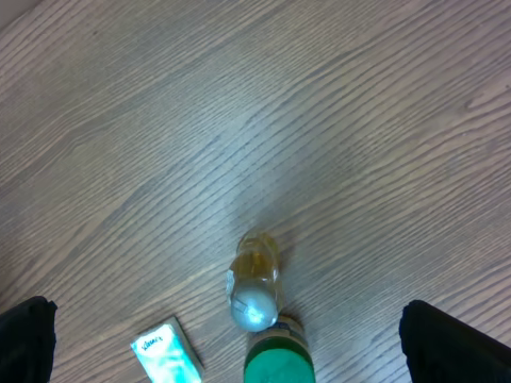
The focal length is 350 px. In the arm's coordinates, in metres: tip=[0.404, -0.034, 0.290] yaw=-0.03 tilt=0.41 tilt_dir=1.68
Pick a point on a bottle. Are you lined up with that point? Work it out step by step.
Bottle: at (254, 283)
Where the gripper would land: (253, 216)
Offset right in the picture ≈ 0.004 m
Offset up in the picture ≈ -0.031 m
Picture right, in the arm's axes = (cos(yaw), sin(yaw)) = (cos(-0.03), sin(-0.03)) = (1.000, -0.030)
Picture up, in the arm's axes = (-sin(yaw), cos(yaw)) = (0.030, 1.000)
Move = offset right × picture right + offset up × picture up = 0.004 × (1.000, -0.030) + (-0.031) × (0.030, 1.000) = (0.003, -0.031) m
Goal = tip + move = (0.404, -0.034) + (0.003, -0.031) = (0.407, -0.065) m
Distance to move = √(0.003² + (-0.031)²) = 0.031 m
Lined up (within 0.02 m)? 0.031 ≥ 0.02, so no
